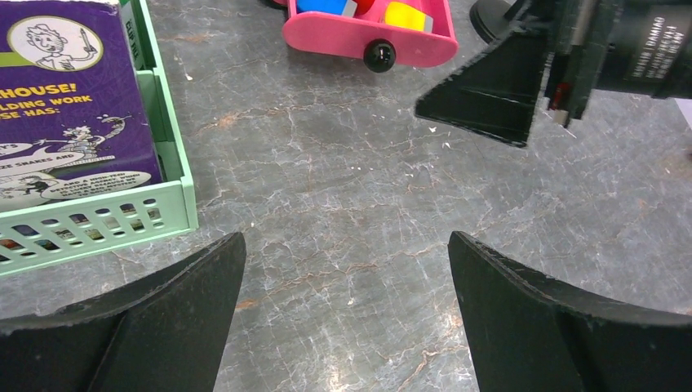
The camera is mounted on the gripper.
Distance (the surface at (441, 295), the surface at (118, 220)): 27.1 cm
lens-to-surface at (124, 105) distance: 14.7 cm
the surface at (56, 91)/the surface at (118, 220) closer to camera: The surface at (56, 91)
